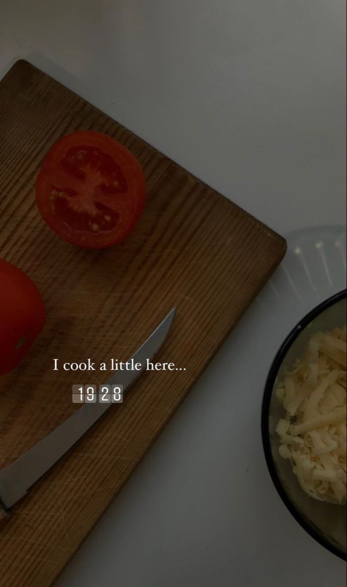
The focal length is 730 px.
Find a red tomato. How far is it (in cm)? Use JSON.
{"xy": [91, 190], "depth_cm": 42.6}
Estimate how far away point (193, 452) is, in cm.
46.0
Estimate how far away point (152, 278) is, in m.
0.453
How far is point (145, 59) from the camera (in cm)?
48.8
